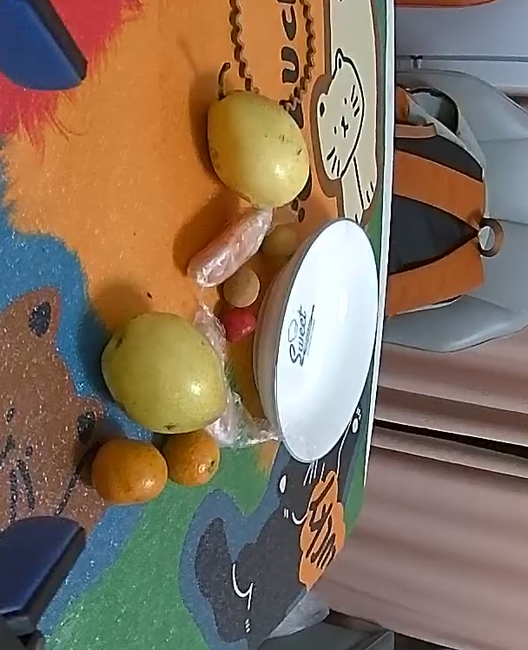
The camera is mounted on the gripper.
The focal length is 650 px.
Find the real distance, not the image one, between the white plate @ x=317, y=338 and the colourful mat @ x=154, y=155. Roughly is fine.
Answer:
Approximately 28 cm
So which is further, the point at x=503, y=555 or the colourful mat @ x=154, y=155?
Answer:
The point at x=503, y=555
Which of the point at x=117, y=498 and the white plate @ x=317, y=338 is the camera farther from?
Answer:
The white plate @ x=317, y=338
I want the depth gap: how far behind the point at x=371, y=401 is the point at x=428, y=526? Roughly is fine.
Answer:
Approximately 118 cm
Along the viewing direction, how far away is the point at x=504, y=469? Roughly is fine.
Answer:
Approximately 178 cm
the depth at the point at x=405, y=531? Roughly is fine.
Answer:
Approximately 202 cm
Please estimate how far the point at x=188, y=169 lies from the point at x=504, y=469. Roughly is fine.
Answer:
Approximately 166 cm
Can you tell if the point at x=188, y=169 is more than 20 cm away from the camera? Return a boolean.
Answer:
True
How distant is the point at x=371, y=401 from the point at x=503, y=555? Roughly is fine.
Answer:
Approximately 139 cm
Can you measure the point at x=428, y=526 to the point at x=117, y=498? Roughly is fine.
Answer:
Approximately 182 cm
